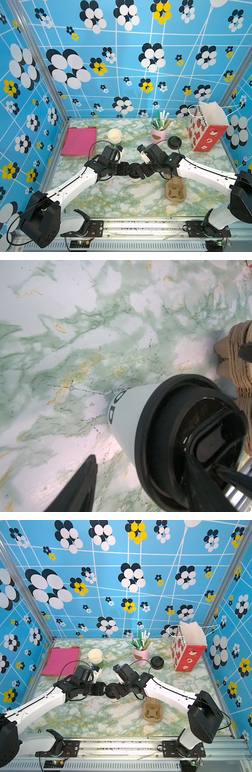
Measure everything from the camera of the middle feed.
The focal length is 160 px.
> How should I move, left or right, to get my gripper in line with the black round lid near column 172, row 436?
Right
